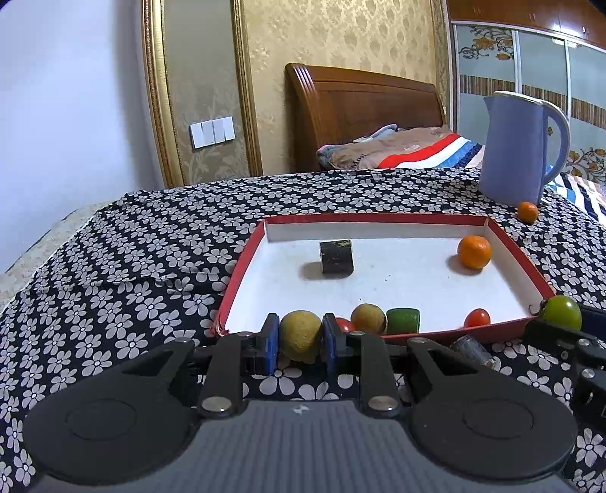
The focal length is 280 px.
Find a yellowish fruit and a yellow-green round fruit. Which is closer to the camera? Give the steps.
Yellowish fruit: at (368, 319), depth: about 22.3 cm
Yellow-green round fruit: at (300, 335), depth: about 13.4 cm
Comparison: 13.4 < 22.3
Closer: yellow-green round fruit
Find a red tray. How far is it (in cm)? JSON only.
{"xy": [242, 262], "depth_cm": 29.1}
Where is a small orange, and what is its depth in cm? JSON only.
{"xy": [527, 212], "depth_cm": 38.5}
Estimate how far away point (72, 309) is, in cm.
27.9
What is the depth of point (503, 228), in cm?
37.9
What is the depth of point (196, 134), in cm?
90.0
